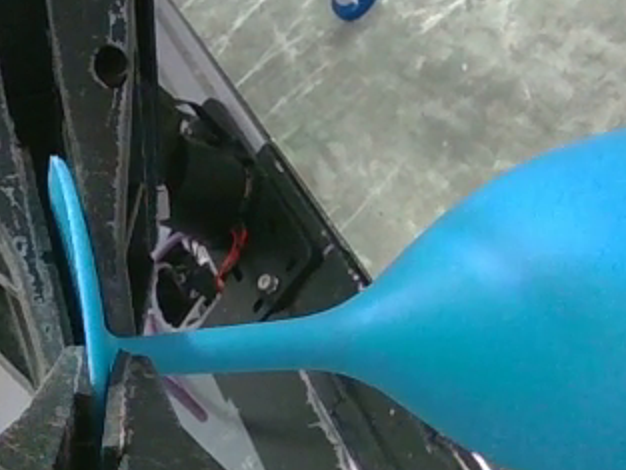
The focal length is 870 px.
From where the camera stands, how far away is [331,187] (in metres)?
0.552

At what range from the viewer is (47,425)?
0.317 ft

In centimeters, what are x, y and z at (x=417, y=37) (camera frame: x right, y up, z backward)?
(5.8, 11.7, -53.6)

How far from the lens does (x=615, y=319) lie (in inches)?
5.53

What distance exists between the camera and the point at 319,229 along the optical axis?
0.540 metres

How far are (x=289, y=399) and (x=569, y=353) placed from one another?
38.2 cm

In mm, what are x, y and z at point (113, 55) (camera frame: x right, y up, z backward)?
(-43, 39, -184)

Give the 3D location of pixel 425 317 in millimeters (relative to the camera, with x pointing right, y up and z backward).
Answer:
(18, -14, -152)

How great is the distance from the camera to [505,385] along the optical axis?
14.5 cm

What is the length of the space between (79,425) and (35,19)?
0.107 m

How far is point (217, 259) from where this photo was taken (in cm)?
59.3

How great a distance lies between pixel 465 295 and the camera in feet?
0.493

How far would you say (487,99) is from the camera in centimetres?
48.3

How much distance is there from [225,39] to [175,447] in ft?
2.068

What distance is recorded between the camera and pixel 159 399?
111 mm

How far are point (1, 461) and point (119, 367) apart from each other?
0.040 metres
